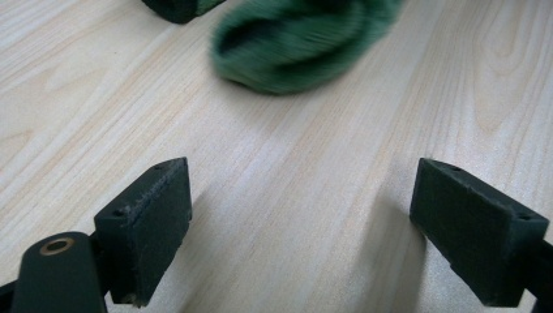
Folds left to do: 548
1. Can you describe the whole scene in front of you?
My two dark gripper fingers are open at the left and right, above a pale wood-grain surface. Near the top there is a crumpled green item that looks like soft fabric, with part of another dark green item at the top edge. Nothing is held between my fingers.
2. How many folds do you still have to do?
I still have 548 folds left to do.
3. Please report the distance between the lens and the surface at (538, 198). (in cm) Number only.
10.7
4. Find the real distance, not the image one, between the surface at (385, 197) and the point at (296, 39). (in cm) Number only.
7.0
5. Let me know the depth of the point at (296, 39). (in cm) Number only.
11.1
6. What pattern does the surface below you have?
It has a pale wood-grain pattern with fine streaks.
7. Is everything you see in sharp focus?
No, the green item is blurred.
